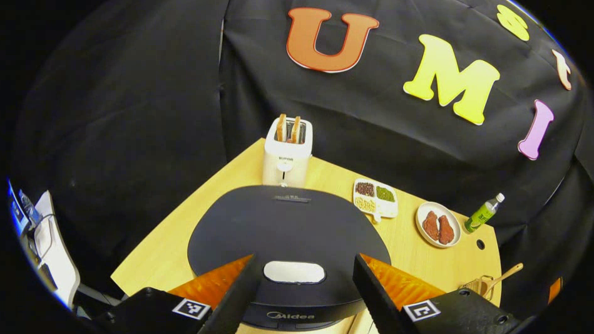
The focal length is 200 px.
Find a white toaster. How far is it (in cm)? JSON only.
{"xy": [286, 150], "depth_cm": 45.6}
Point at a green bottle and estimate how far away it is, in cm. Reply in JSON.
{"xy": [481, 212], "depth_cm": 48.1}
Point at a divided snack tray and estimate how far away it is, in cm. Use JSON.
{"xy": [375, 195], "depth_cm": 60.5}
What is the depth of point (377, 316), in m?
0.084
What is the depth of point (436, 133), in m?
0.608
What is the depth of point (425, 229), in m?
0.512
